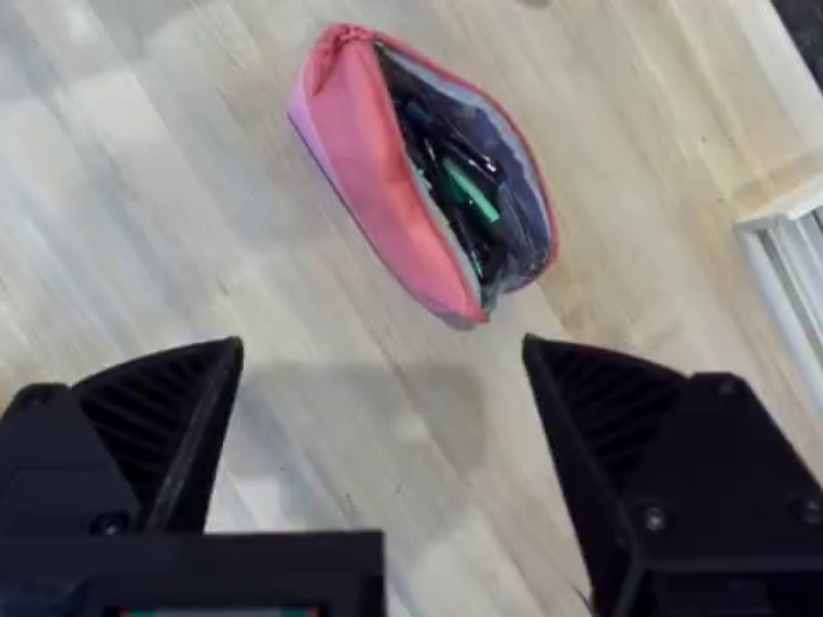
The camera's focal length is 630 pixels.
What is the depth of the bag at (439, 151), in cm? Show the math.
Physical size ~ 12.5 cm
Endpoints: (351, 213), (501, 109)
Size in the image = sqrt((501 - 351)**2 + (213 - 109)**2) = 183 px
Depth = focal length * physical size / size in the image = 630 * 12.5 / 183 = 43.0 cm
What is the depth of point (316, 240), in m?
0.480
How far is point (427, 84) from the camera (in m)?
0.429
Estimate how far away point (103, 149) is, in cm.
45.9
